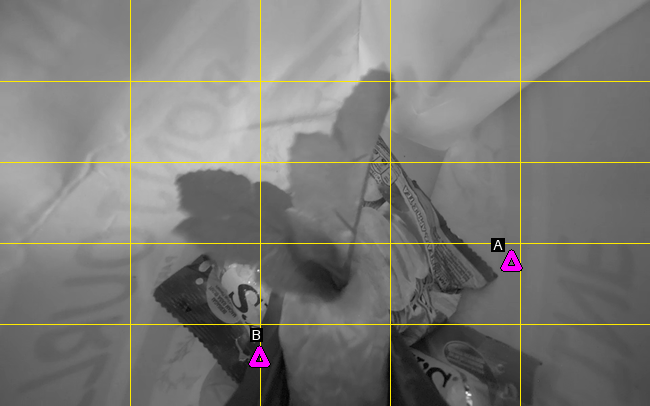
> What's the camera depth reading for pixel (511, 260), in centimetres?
The depth is 12.6cm.
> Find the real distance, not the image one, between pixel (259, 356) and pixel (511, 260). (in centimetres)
13.4cm or so.
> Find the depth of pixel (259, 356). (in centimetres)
Estimated at 7.0cm.
